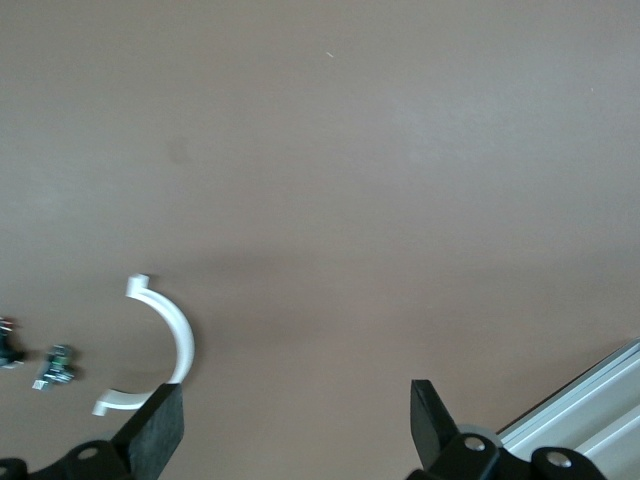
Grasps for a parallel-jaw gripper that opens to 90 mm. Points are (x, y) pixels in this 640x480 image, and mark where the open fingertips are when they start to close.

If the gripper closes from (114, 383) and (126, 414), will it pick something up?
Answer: Yes

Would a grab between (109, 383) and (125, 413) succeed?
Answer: Yes

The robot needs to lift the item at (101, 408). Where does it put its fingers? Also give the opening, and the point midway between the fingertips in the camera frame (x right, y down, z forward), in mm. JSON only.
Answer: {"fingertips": [[113, 386], [123, 411]], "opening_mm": 39, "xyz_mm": [-277, 209, 520]}

